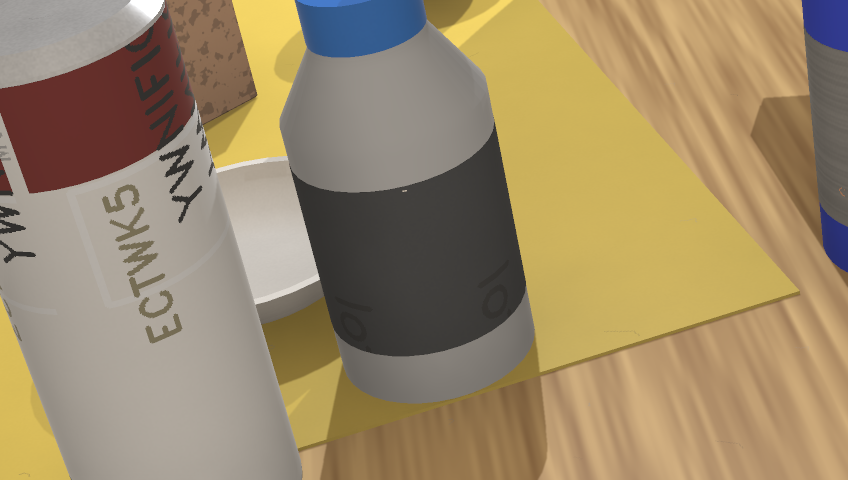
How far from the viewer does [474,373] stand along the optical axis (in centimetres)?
43.4

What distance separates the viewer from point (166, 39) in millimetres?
349

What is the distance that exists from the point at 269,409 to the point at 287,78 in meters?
0.252

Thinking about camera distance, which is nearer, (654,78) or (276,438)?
(276,438)

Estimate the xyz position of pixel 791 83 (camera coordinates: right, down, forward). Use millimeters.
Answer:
(118, -50, 548)

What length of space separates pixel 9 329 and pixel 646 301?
0.191 meters

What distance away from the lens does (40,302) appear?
1.175ft

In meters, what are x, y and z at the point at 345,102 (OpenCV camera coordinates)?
(-0.018, -0.032, 0.400)

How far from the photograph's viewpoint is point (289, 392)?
1.483 ft

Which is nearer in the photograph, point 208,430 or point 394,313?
point 208,430

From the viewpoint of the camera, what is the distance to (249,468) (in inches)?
15.31

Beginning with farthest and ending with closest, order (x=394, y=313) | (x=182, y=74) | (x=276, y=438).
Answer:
(x=394, y=313)
(x=276, y=438)
(x=182, y=74)

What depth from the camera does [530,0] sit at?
643mm

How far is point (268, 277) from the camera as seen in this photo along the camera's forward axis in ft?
1.632

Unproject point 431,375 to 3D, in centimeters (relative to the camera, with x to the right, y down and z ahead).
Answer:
(0.2, 3.4, 43.1)

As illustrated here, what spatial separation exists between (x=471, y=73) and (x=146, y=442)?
0.119 m

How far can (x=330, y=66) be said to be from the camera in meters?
0.402

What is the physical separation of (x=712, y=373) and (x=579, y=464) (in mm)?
45

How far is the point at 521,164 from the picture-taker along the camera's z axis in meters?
0.535

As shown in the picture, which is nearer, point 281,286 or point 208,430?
point 208,430

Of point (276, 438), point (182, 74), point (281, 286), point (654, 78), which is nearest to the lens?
point (182, 74)

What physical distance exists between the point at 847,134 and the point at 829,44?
0.080 feet

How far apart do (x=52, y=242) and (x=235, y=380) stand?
5.6 cm
